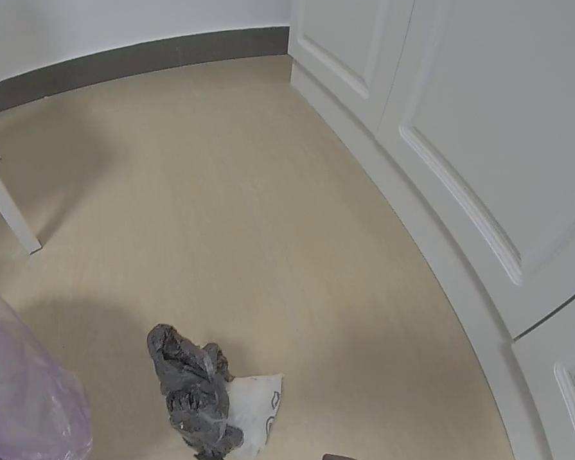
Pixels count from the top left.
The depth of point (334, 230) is 58.8 centimetres.
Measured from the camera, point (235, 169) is 65.3 centimetres away.
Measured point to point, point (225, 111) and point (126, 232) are 42.4 centimetres apart.
